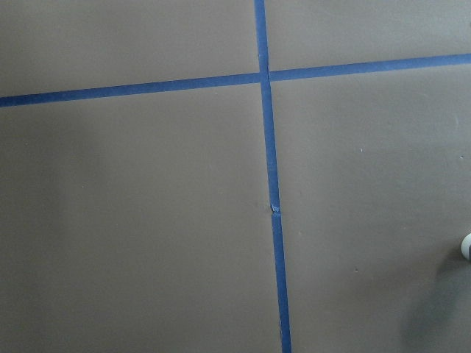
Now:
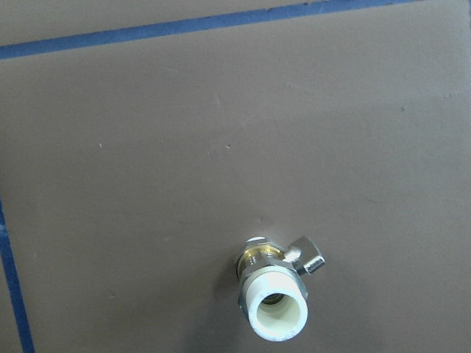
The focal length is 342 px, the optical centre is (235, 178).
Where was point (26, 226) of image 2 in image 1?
[295, 209]
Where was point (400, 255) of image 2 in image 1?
out of view
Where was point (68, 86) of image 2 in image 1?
[342, 102]
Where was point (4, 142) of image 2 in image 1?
[287, 143]
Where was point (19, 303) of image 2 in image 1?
[281, 270]
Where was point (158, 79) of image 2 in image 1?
[412, 101]
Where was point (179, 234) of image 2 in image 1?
[415, 225]
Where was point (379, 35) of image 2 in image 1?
out of view
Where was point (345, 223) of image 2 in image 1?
out of view
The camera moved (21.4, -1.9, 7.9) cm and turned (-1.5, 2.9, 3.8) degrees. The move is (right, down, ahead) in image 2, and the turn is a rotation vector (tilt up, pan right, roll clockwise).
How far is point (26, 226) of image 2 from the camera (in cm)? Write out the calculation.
Same point in image 1: (295, 209)
Lens distortion: small
With the camera's turn undone = (295, 209) rotated by (1.5, -2.9, -3.8) degrees = (279, 196)
Disparity in x = 279 − 26 = 253 px
Pixels from centre = 279 − 235 = 44 px
Depth = (focal length × move right − pixels from centre × move ahead) / disparity = (342 × 21.4 − 44 × 7.9) / 253 = (7318.8 − 347.6) / 253 = 6971.2 / 253 = 27.6 cm
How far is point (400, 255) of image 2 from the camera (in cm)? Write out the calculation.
Same point in image 1: out of view, so can't triangulate
Depth ≈ 28.6 cm
